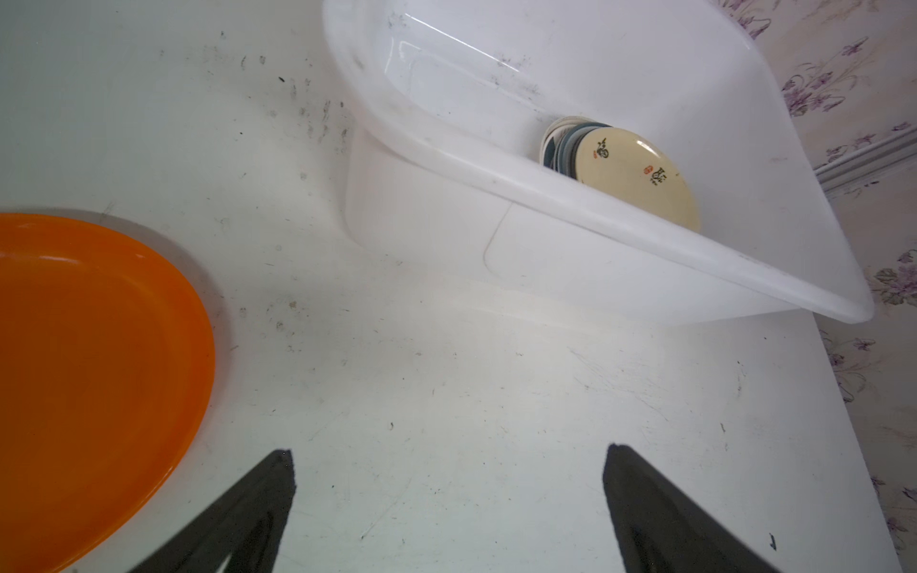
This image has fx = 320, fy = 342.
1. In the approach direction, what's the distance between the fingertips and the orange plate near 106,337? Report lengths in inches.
2.7 in
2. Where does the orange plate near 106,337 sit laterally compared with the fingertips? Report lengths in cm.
left: 17.1 cm
